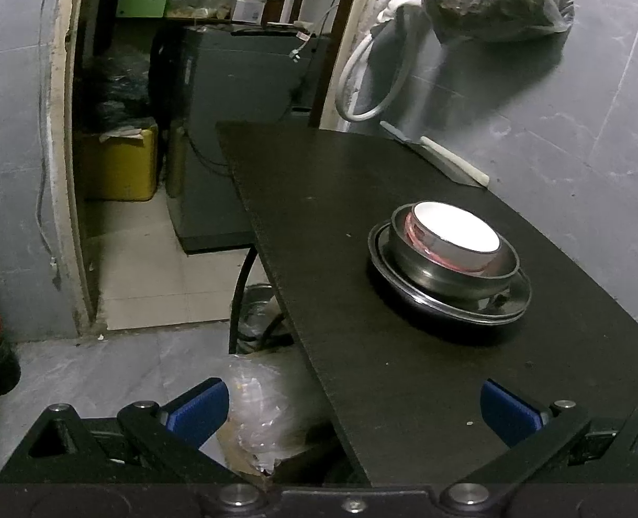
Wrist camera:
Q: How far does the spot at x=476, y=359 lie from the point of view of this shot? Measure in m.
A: 0.293m
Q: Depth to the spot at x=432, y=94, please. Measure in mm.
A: 829mm
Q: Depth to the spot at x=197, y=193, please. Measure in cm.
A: 138.7cm
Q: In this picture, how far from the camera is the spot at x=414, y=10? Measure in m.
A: 0.664m
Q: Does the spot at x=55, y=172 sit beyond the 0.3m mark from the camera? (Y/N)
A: Y
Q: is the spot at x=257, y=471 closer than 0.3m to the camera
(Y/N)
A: N
